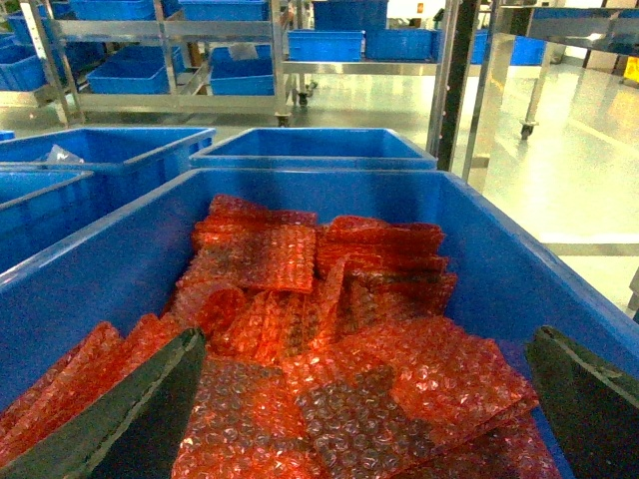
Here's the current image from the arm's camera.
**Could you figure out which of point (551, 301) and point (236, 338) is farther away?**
Point (236, 338)

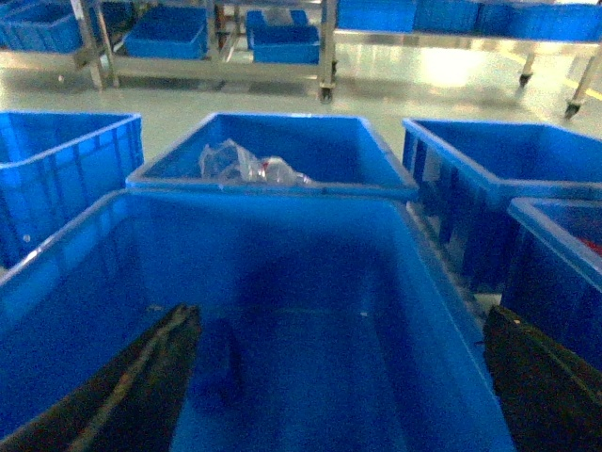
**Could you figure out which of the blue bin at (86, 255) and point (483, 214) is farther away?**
Point (483, 214)

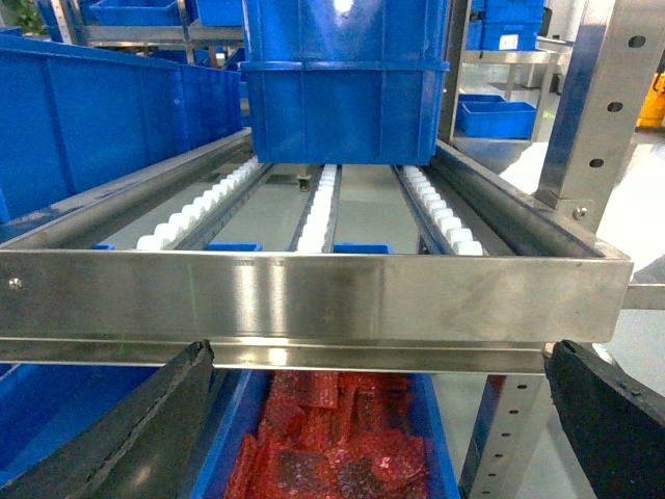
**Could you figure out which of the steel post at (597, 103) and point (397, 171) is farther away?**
Point (397, 171)

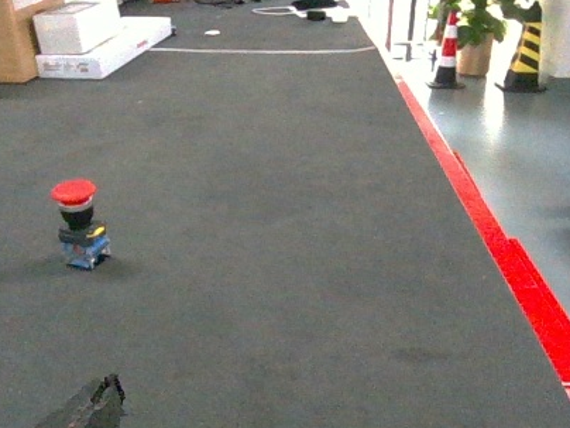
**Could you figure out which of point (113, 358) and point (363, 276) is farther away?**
Point (363, 276)

